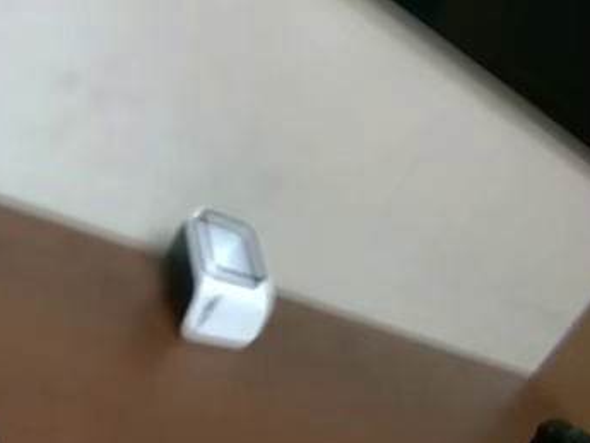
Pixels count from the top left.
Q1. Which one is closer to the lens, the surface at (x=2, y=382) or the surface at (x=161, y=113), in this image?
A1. The surface at (x=2, y=382)

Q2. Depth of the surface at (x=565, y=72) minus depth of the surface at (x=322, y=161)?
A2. ~11.3 cm

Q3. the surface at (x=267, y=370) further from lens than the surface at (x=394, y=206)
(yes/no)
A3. No

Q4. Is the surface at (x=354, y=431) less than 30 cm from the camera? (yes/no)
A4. No

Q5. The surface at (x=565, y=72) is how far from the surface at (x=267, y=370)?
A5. ~59.5 cm

